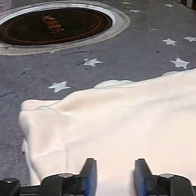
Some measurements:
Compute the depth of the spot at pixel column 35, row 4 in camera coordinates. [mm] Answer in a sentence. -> The spot at pixel column 35, row 4 lies at roughly 611 mm from the camera.
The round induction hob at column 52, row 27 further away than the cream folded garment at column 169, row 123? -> Yes
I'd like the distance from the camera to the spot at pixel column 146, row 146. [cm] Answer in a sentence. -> Measured from the camera, the spot at pixel column 146, row 146 is 18.4 cm away.
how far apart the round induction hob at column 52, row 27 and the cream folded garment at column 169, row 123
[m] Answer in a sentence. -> Measured in 3D, the distance from the round induction hob at column 52, row 27 to the cream folded garment at column 169, row 123 is 0.341 m.
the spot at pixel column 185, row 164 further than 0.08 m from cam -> Yes
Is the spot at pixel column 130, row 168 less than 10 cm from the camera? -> No
